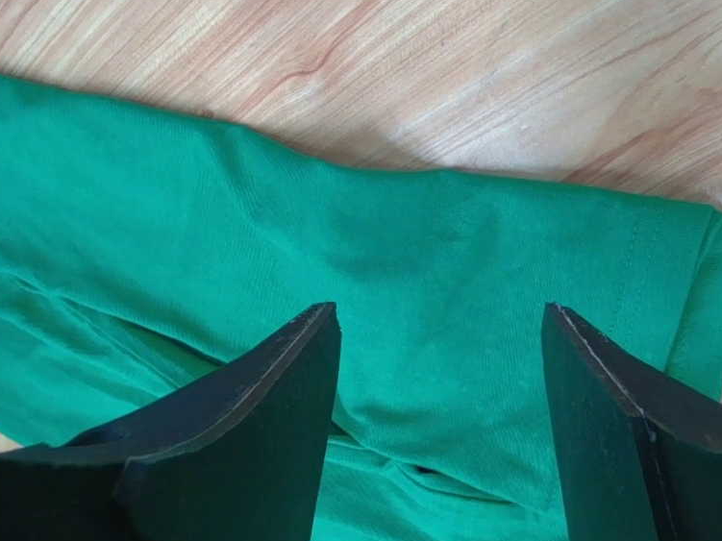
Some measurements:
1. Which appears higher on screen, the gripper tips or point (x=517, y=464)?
the gripper tips
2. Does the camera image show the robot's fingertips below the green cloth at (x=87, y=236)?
yes
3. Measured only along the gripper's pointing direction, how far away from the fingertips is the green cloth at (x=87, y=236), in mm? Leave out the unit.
116
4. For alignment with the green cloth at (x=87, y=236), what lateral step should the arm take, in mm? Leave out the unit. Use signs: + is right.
-175
